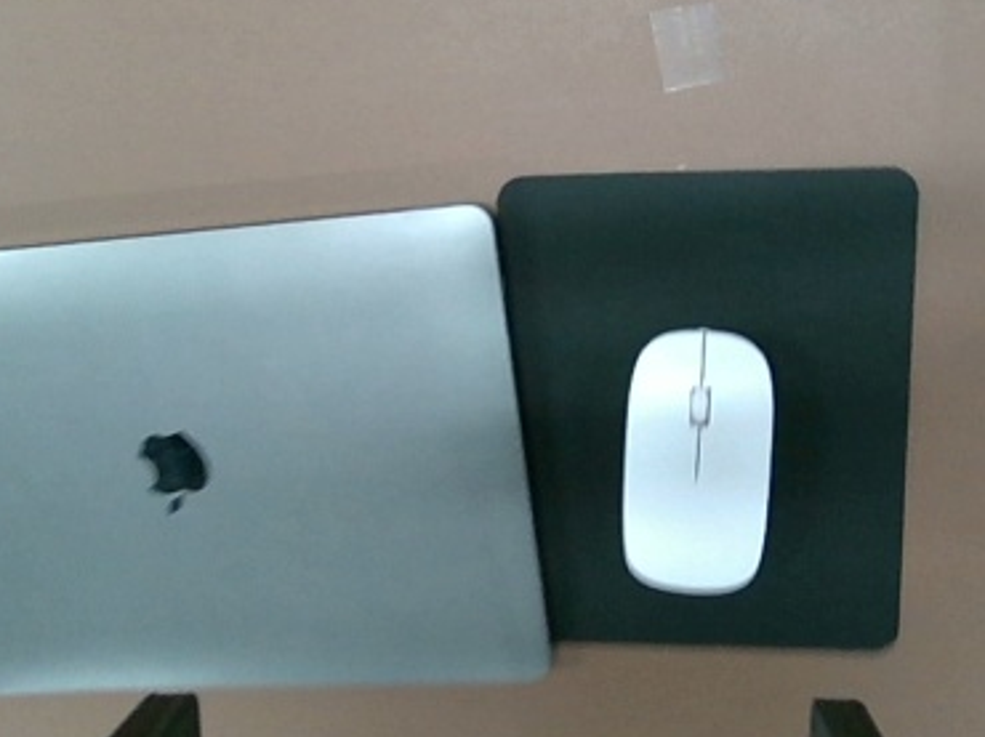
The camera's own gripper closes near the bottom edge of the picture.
Q1. what's the in-plane offset to the white mouse from the tool tip's line
Answer in cm.
A1. 5.9 right and 0.3 up

Q2. How far should you strafe to line up with the laptop at 219,456, in cm?
A2. 14.1 left

Q3. how far do the fingers have to go forward to get to the white mouse
Answer in cm. Number only.
A3. 24.3

